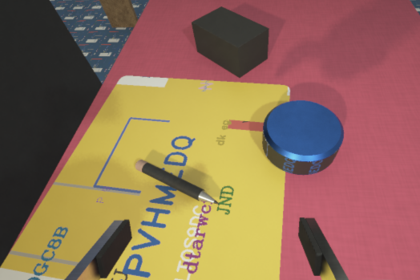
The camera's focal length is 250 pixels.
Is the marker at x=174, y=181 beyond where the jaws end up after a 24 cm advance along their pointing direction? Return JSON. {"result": false}
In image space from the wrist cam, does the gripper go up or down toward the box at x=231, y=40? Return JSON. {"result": "up"}
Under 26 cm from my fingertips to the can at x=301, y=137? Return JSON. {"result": true}
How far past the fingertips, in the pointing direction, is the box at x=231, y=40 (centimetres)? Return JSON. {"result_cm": 27.1}
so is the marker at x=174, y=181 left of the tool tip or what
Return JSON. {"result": true}
